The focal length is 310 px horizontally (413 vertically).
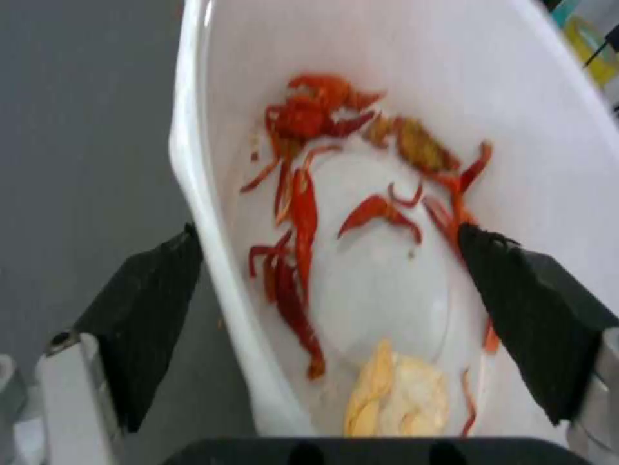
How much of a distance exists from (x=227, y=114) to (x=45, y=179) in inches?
3.33

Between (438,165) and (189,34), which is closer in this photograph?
(189,34)

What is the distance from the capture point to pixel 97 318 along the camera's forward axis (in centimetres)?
7.4

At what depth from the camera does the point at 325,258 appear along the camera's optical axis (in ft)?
0.599

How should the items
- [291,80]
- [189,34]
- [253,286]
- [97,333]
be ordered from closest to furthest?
[97,333] → [189,34] → [253,286] → [291,80]

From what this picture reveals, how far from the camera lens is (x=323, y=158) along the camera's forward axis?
206mm

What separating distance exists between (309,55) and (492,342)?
178mm

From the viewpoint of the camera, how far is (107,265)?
0.449 ft

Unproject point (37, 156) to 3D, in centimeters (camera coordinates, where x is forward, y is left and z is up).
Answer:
(14.0, 12.4, 2.6)

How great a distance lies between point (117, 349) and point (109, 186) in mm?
99

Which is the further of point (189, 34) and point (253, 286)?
point (253, 286)

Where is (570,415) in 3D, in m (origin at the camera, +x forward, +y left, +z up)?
(0.079, -0.067, -0.035)

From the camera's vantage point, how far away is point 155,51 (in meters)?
0.182

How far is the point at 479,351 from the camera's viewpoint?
0.200 meters

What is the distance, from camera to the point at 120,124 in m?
0.160

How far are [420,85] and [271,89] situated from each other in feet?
0.341

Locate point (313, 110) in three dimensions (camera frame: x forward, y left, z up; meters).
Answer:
(0.204, -0.002, 0.060)

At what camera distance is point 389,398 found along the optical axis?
16.1 centimetres

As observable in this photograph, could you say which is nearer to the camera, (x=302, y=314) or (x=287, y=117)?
(x=302, y=314)

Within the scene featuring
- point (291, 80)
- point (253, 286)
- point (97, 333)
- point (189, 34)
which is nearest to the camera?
point (97, 333)

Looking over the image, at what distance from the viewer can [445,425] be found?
0.169m

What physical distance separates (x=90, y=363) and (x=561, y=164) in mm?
232

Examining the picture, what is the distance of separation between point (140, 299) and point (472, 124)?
0.699 feet
